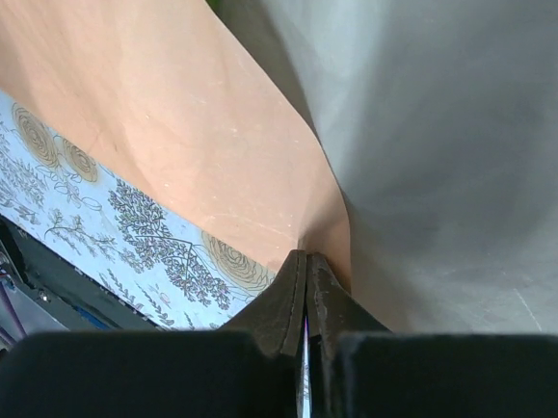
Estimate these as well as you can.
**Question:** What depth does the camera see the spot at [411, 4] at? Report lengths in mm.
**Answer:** 88mm

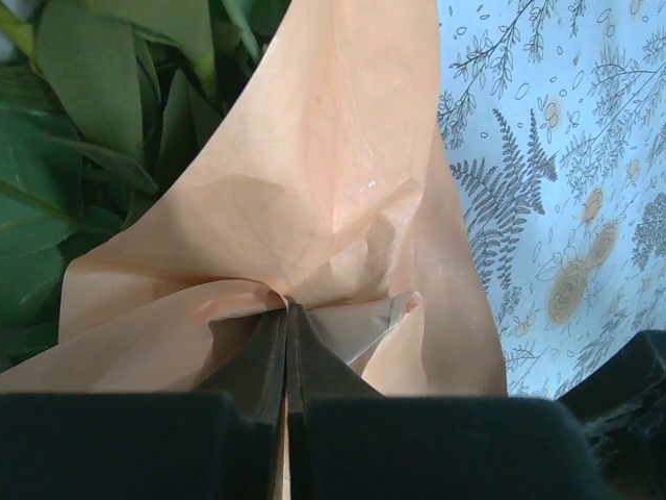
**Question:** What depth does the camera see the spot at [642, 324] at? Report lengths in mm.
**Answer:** 376mm

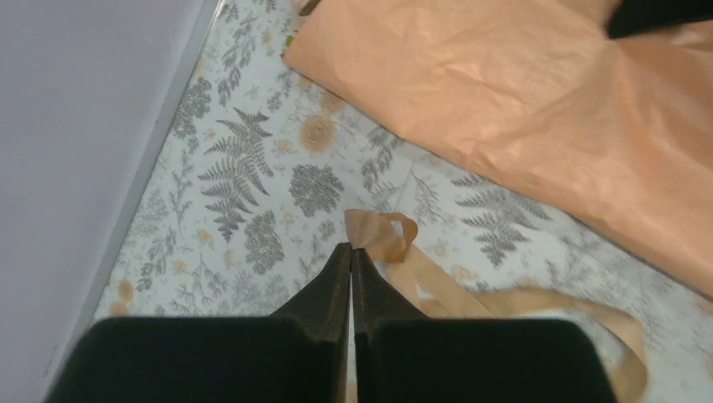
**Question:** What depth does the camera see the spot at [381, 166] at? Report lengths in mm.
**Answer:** 362mm

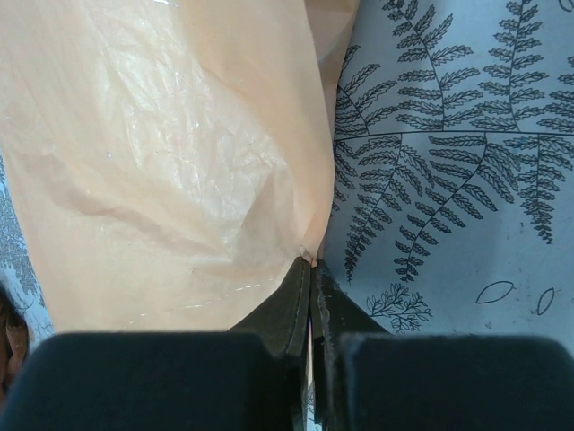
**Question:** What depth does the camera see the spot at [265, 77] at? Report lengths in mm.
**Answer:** 142mm

